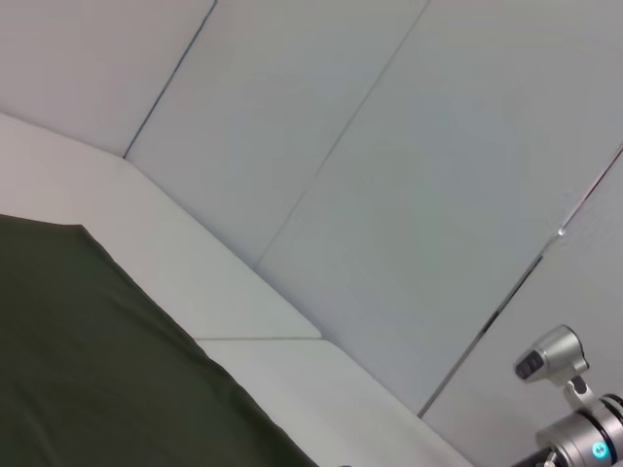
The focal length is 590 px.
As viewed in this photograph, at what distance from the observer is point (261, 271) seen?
106.4 cm

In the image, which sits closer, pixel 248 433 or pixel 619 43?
pixel 248 433

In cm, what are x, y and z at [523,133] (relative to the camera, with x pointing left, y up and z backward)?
(-32.5, 15.5, -89.0)

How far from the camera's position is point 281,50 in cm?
109.9

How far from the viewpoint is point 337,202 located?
1016mm

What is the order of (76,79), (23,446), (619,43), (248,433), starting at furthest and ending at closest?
(76,79)
(619,43)
(248,433)
(23,446)

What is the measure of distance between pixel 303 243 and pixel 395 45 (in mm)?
370

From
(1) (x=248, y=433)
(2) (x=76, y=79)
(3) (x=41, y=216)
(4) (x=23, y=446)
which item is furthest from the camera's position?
(2) (x=76, y=79)

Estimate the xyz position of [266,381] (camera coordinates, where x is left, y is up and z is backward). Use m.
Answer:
(0.045, -0.166, -0.682)

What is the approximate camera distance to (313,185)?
1.041m

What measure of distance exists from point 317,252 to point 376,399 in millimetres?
275

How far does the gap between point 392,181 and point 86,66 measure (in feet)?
1.869

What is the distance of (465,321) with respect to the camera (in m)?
0.896

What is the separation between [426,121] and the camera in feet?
3.152

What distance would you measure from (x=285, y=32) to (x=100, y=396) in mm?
818

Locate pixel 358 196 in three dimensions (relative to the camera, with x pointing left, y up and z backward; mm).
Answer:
(-91, 70, -1000)

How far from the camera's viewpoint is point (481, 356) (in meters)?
0.881

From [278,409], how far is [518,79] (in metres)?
0.609

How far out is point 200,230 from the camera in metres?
1.079

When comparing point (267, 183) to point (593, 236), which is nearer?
point (593, 236)

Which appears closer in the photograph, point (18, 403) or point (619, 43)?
point (18, 403)

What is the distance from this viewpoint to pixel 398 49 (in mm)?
1000

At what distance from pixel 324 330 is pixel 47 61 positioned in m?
0.639
